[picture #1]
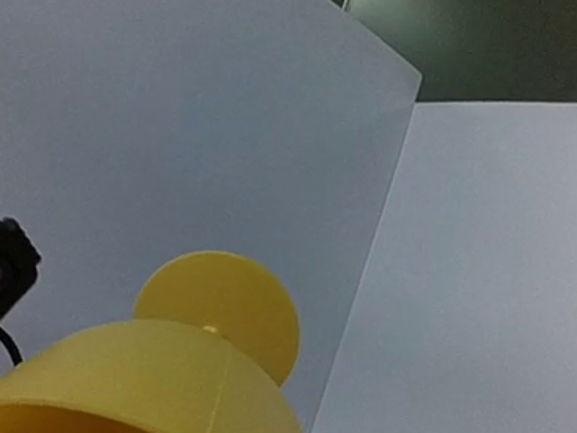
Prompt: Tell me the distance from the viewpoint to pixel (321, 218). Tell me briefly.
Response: 717 millimetres or so.

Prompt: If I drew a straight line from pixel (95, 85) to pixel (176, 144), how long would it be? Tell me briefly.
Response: 112 millimetres

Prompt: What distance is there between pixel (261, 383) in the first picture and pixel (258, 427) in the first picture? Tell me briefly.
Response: About 21 millimetres, straight-line.

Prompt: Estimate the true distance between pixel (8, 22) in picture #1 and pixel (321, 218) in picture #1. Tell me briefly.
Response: ~452 millimetres

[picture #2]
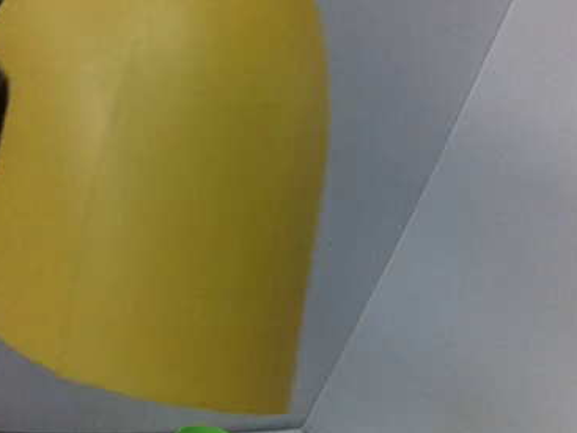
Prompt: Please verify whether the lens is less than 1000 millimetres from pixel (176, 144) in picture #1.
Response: Yes

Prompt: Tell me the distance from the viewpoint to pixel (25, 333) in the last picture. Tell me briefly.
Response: 73 millimetres or so.

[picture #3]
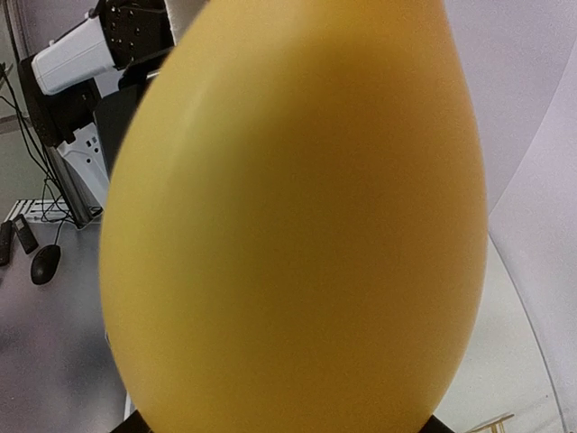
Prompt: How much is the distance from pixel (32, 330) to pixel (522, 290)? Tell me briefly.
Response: They're about 1093 millimetres apart.

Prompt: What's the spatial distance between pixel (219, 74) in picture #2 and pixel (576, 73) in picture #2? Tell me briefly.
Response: About 666 millimetres, straight-line.

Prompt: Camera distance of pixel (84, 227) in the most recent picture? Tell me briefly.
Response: It's roughly 638 millimetres from the lens.

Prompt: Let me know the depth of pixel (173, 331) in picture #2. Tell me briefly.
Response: Its depth is about 75 millimetres.

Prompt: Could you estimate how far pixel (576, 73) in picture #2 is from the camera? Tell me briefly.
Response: It's roughly 607 millimetres from the lens.

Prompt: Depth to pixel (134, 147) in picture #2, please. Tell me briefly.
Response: 76 millimetres, roughly.

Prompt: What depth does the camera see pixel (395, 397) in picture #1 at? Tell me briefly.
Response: I'd estimate 667 millimetres.

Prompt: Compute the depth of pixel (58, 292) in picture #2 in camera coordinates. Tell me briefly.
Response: 73 millimetres, roughly.

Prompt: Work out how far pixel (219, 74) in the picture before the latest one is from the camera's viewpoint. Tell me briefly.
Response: I'd estimate 82 millimetres.

